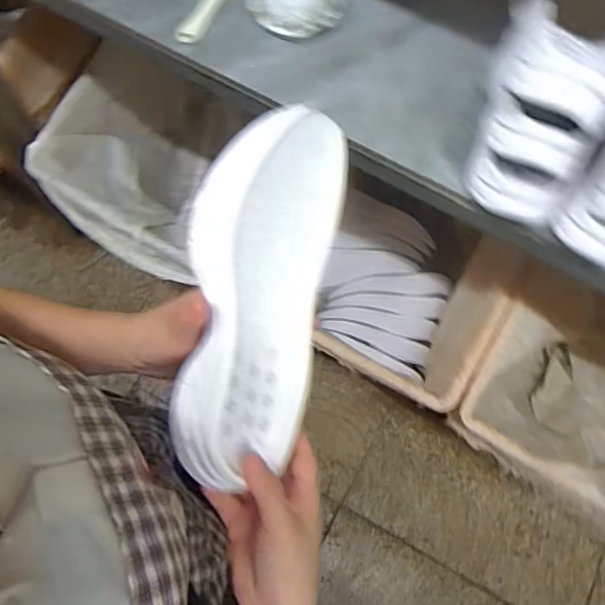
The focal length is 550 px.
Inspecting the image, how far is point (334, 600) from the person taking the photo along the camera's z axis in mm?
1302

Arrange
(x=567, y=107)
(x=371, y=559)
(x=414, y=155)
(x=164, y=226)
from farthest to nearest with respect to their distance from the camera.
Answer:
(x=371, y=559) → (x=164, y=226) → (x=414, y=155) → (x=567, y=107)

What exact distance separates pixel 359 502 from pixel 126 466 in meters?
1.17

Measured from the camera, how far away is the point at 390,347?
4.221 ft

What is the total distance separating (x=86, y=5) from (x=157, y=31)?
9.6 cm

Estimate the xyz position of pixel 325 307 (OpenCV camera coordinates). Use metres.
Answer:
(0.055, 0.013, 1.322)

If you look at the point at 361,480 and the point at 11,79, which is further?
the point at 361,480

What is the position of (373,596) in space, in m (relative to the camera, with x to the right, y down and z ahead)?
(0.169, 0.704, 1.311)

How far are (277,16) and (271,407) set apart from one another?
1.489 ft

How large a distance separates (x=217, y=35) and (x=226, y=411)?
1.505 ft

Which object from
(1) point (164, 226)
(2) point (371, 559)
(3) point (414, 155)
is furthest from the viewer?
(2) point (371, 559)

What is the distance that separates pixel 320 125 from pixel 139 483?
0.27 metres

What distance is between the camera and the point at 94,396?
1.052ft

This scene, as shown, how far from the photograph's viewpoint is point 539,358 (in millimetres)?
1272

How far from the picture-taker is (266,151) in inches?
15.18

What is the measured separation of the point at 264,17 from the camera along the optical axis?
2.066ft

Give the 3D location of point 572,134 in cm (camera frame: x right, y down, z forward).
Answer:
(22.8, -14.2, 46.4)

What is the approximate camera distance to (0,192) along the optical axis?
158.1cm

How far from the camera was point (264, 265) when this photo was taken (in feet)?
1.37

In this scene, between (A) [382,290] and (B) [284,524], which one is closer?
(B) [284,524]

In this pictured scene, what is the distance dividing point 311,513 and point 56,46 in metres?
1.26

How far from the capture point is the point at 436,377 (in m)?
1.26

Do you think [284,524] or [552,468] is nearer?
[284,524]
